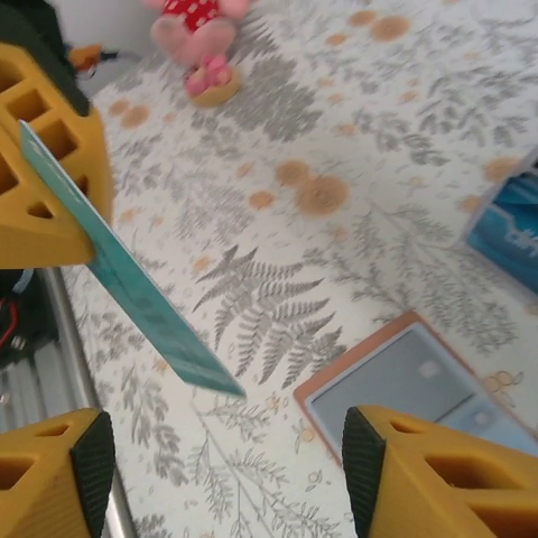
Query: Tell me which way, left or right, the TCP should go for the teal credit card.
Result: left
